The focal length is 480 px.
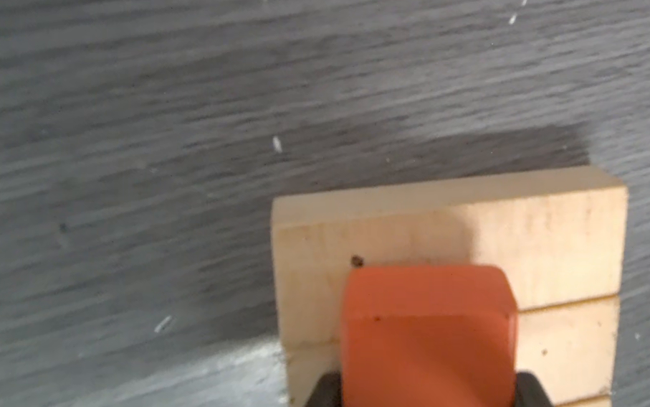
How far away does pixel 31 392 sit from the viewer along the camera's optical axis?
0.381 ft

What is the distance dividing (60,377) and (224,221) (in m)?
0.04

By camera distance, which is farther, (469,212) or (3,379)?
(3,379)

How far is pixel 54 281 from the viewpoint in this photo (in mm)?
109

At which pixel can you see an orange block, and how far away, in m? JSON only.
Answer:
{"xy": [426, 314], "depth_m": 0.076}

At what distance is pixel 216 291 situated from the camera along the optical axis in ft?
0.37

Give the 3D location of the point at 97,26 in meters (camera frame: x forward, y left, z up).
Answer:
(0.093, 0.040, 0.031)

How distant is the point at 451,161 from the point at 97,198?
0.235 ft

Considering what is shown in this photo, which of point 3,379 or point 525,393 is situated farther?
point 3,379

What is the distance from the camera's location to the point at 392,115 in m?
0.10

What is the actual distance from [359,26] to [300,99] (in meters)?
0.02

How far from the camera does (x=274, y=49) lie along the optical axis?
0.314ft

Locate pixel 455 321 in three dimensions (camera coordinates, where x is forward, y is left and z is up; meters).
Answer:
(0.076, -0.021, -0.017)

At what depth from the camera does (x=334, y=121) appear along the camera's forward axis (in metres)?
0.10

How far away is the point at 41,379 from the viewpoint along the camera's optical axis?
115 mm

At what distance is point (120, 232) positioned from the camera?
0.11 m

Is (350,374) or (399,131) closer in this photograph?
(350,374)

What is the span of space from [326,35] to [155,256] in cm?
5.4
